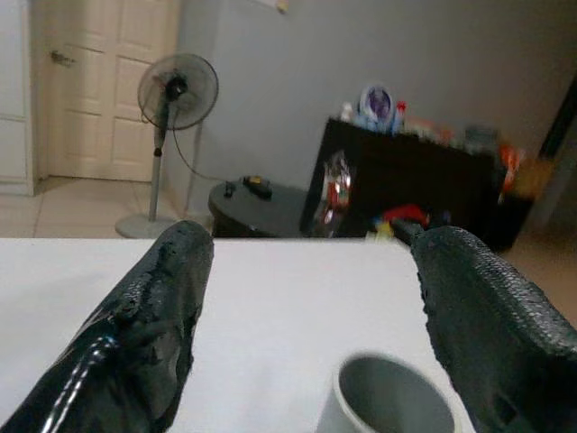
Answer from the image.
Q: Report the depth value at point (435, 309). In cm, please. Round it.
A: 9 centimeters
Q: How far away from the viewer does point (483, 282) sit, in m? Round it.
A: 0.07 meters
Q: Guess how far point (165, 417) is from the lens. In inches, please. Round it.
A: 3 inches
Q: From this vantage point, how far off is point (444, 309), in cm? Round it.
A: 8 centimeters
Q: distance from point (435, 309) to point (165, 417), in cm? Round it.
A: 6 centimeters
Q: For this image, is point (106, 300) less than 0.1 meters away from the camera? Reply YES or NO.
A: YES
